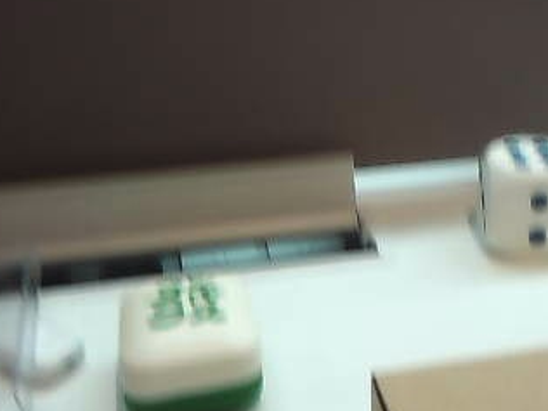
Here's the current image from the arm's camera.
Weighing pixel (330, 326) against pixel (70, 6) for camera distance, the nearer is pixel (330, 326).
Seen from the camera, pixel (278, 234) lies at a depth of 73.3 cm.
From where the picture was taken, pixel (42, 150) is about 74.4 cm away.
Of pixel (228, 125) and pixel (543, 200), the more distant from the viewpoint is pixel (228, 125).
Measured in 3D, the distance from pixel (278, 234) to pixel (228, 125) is 11.6 cm.
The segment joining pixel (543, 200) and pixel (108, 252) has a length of 38.3 cm.
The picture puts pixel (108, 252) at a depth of 72.3 cm.
